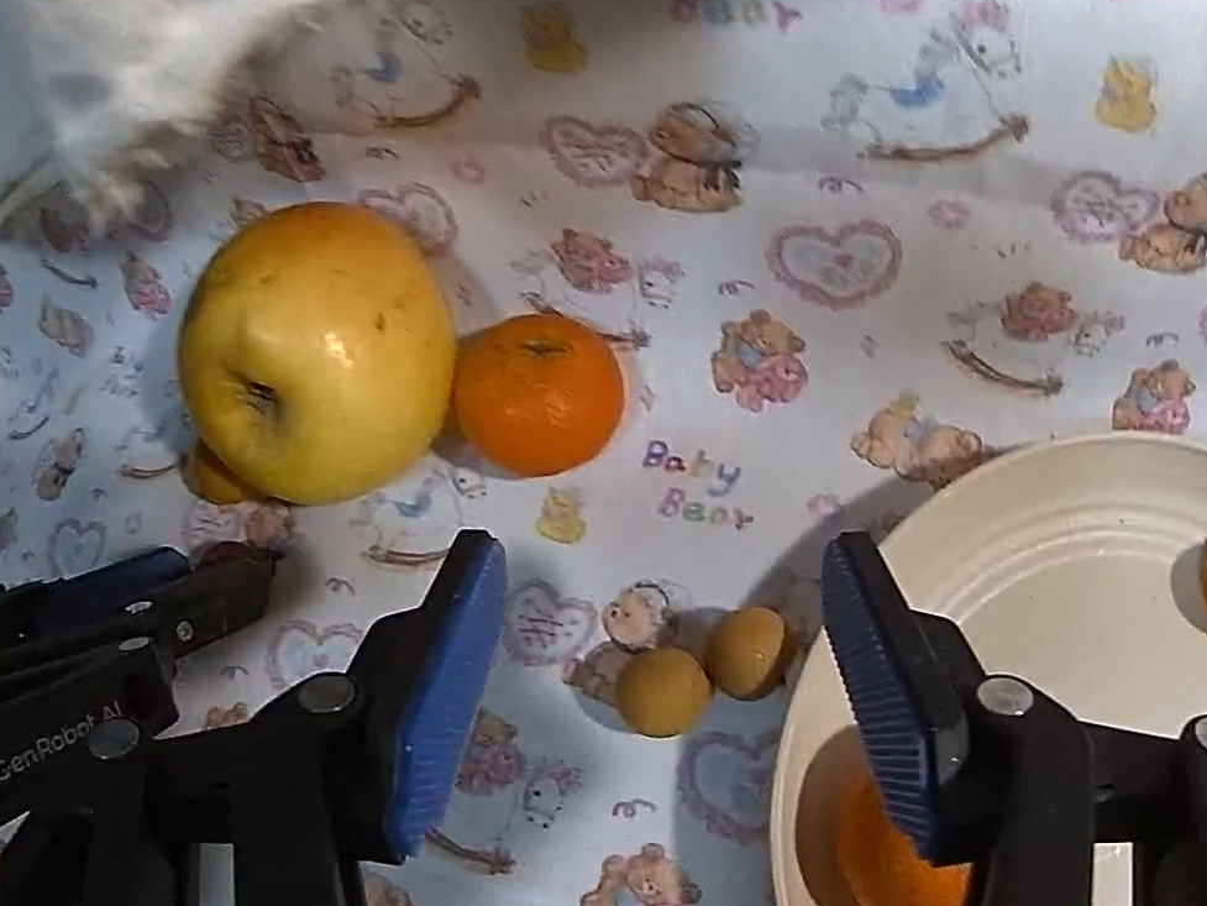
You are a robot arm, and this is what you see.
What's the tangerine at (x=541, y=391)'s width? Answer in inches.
Somewhere near 2.0 inches.

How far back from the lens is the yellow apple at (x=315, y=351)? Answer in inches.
7.0 inches.

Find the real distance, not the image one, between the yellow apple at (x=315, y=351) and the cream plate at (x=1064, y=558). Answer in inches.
I'd say 8.2 inches.

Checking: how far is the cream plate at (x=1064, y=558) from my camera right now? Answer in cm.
I'd say 18.6 centimeters.

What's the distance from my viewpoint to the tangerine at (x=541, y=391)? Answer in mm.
About 210 millimeters from the camera.

